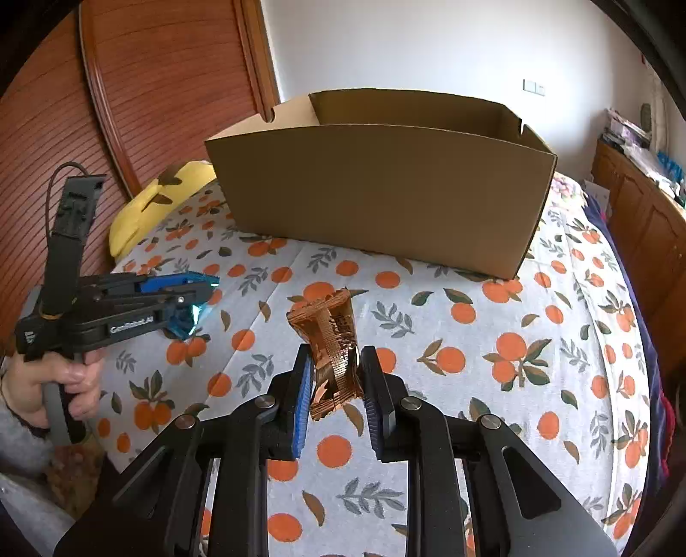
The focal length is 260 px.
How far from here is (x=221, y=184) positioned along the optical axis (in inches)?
9.79

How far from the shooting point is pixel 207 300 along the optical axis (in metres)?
0.214

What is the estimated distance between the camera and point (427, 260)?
224mm

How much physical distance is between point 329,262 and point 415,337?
0.107 metres

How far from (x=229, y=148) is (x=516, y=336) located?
291 mm

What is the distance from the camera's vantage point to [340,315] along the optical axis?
12.3cm

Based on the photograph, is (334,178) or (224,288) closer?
(334,178)

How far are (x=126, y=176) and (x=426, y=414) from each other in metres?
0.859

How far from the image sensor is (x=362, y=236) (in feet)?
0.767

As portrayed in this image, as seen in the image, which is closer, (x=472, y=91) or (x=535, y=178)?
(x=535, y=178)

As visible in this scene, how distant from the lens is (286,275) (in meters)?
0.239

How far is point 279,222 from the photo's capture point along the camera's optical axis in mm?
261

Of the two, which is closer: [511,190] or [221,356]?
[511,190]

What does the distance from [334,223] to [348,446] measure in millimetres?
181

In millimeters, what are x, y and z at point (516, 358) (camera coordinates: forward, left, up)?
(153, -130, -54)

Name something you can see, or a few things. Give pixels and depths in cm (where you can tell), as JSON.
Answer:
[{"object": "open cardboard box", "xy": [386, 189], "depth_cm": 18.6}, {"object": "orange-print cloth", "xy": [514, 343], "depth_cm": 16.1}, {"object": "wooden wall panel", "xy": [128, 107]}, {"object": "crinkled copper-brown snack packet", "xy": [332, 343], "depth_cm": 11.1}]

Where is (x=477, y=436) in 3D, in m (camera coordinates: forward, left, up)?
(0.060, -0.042, -0.046)

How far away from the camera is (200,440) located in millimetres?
61
